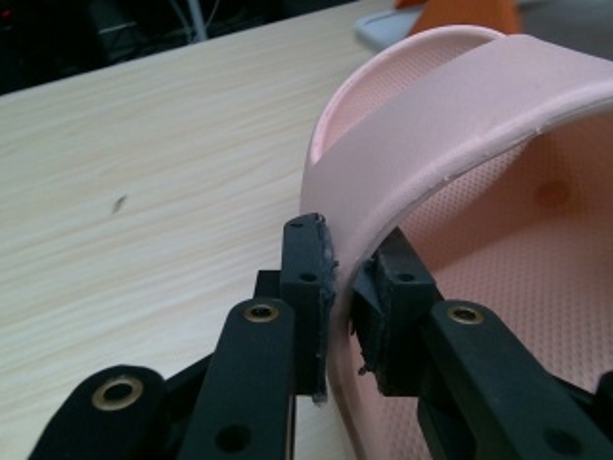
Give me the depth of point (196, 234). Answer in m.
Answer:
0.237
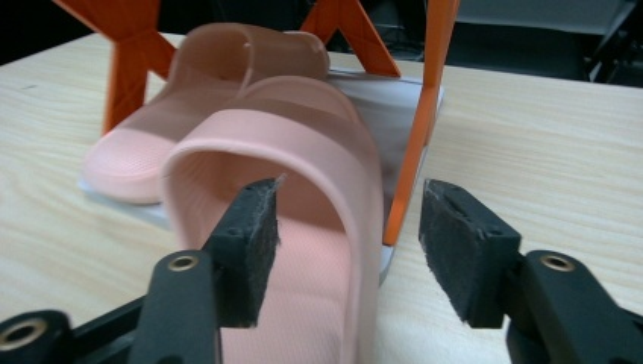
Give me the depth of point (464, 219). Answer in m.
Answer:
0.078
